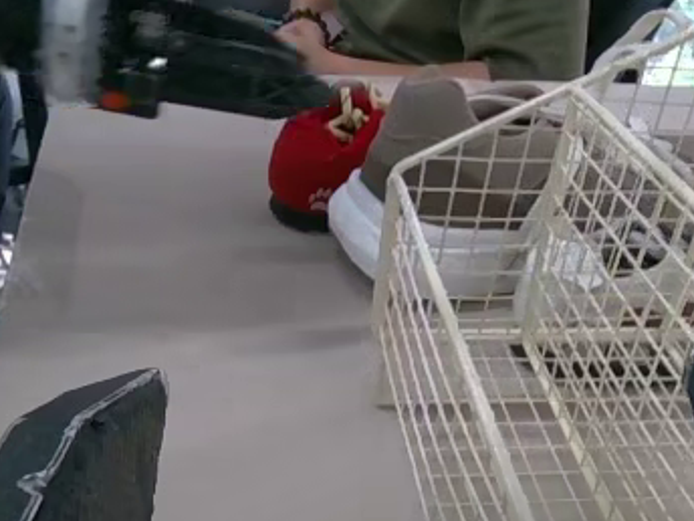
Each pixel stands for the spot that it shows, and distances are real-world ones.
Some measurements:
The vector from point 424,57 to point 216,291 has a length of 68.2 cm.
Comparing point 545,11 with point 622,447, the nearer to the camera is point 622,447.
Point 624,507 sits 28.8 cm from the camera.
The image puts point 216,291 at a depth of 40.0 cm.
